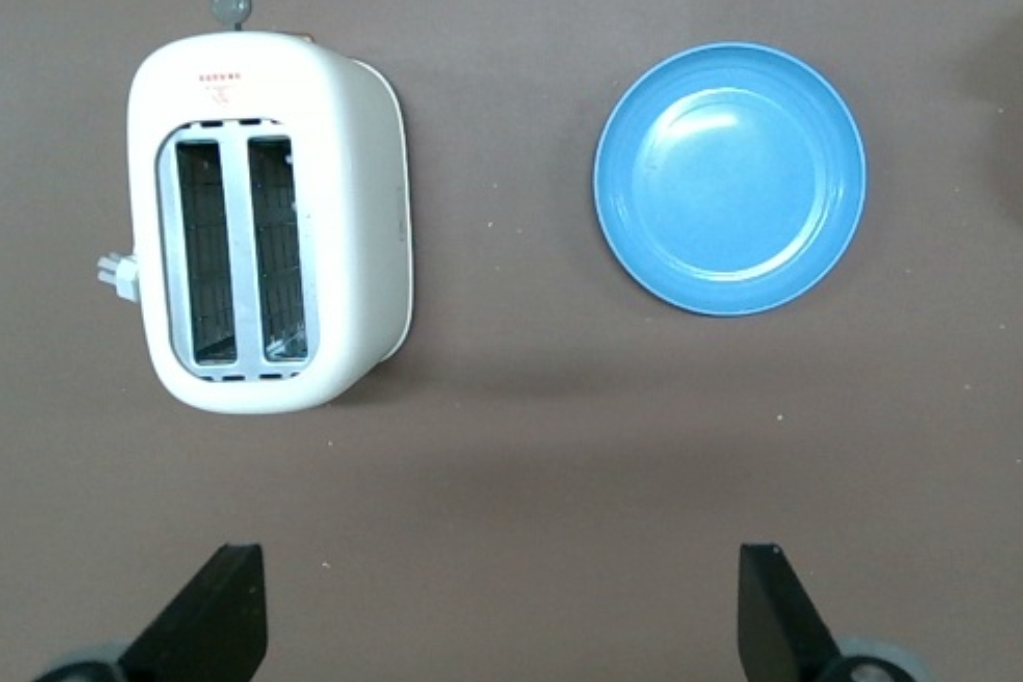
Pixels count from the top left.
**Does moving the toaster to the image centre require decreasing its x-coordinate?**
no

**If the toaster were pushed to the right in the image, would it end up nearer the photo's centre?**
yes

